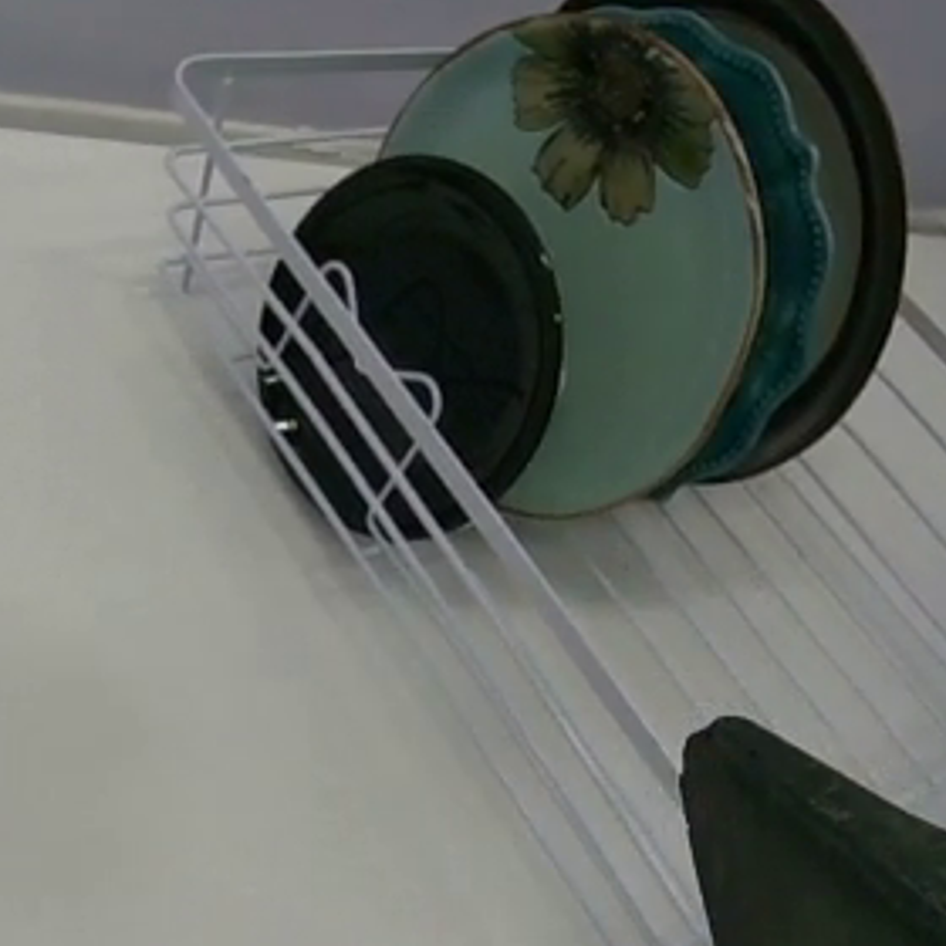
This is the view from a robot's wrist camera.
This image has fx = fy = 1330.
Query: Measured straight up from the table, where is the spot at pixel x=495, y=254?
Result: Approx. 12.7 centimeters.
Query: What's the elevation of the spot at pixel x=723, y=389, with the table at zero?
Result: Approx. 13.6 centimeters.
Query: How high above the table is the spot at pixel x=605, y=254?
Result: Approx. 13.0 centimeters.
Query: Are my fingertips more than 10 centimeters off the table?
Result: Yep.
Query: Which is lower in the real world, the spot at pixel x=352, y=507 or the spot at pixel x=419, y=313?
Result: The spot at pixel x=352, y=507.
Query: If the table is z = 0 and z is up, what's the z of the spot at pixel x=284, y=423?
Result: Approx. 1.8 centimeters.
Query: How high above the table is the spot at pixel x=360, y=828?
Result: Approx. 0.0 centimeters.
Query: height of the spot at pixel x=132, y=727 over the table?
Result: Approx. 0.0 centimeters.
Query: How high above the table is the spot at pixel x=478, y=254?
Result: Approx. 12.2 centimeters.
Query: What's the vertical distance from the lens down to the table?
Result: Approx. 40.4 centimeters.
